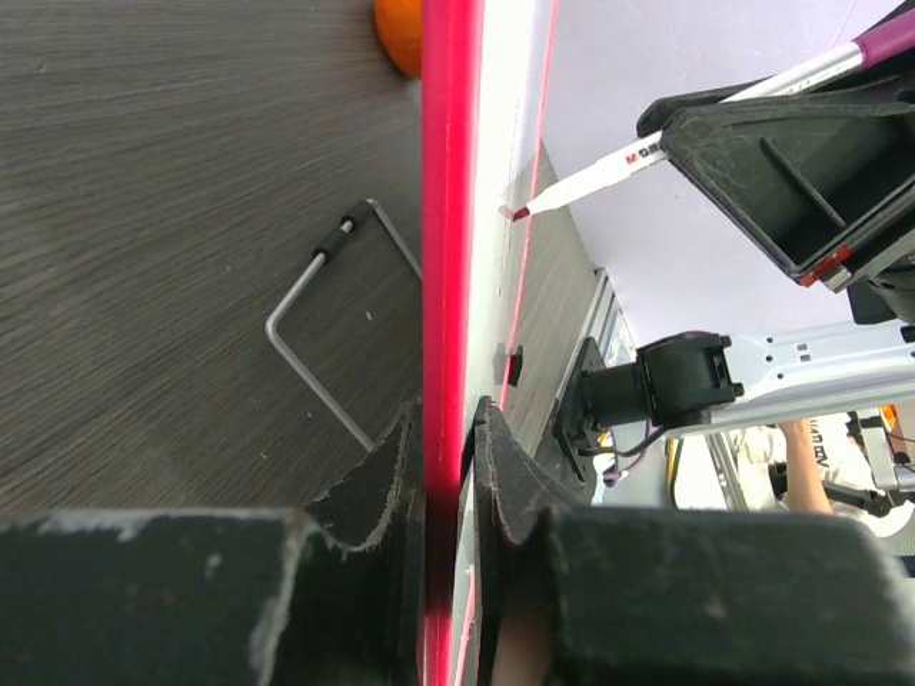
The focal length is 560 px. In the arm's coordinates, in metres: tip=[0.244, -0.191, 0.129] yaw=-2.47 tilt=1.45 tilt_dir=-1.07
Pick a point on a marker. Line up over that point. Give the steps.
Marker: at (888, 39)
Spot straight below the gripper: (187, 481)
Offset right in the image ≈ 0.069 m
Offset up in the image ≈ 0.129 m
Image right, in the arm's axes = (cos(yaw), sin(yaw)) = (cos(-2.47), sin(-2.47)) = (-0.783, -0.622)
Image up, in the arm's axes = (-sin(yaw), cos(yaw)) = (0.622, -0.783)
Move = offset right × image right + offset up × image up = 0.069 × (-0.783, -0.622) + 0.129 × (0.622, -0.783) = (0.026, -0.144) m
Target = tip + move = (0.244, -0.191) + (0.026, -0.144) = (0.270, -0.335) m
Distance to move = √(0.026² + (-0.144)²) = 0.146 m
Already lined up (within 0.02 m)? 0.146 ≥ 0.02, so no
